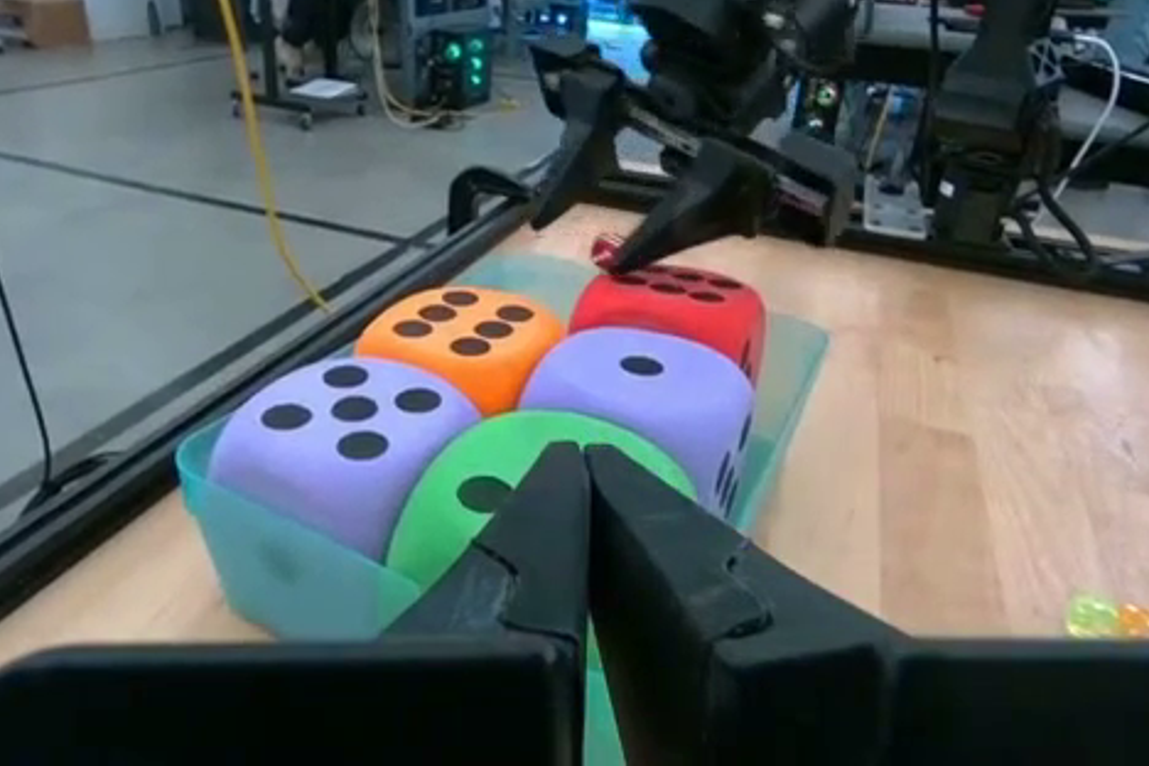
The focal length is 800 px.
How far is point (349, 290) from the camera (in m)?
2.52
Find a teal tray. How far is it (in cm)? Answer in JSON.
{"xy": [308, 590], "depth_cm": 25.7}
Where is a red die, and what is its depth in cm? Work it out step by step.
Position in the image: (678, 300)
Edges: (587, 287), (765, 335)
Size in the image = sqrt((765 - 587)^2 + (335 - 287)^2) = 184 px
True size: about 8.0 cm
Distance = focal length * true size / size in the image = 800 * 8.0 / 184 = 34.8 cm
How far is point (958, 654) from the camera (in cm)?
3.5
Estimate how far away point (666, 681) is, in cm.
6.9
